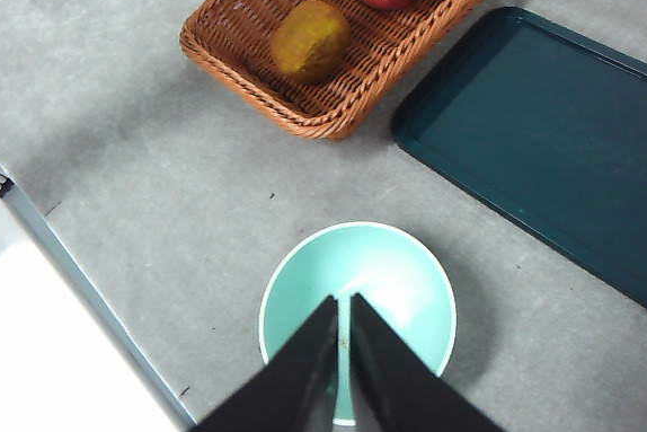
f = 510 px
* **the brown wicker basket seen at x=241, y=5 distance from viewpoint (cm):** 46.6
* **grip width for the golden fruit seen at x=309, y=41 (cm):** 5.6
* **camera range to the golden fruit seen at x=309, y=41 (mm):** 408
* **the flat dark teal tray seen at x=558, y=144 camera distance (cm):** 37.8
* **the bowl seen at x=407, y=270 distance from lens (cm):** 34.9
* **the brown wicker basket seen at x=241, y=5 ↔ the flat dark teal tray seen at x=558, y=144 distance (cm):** 29.9
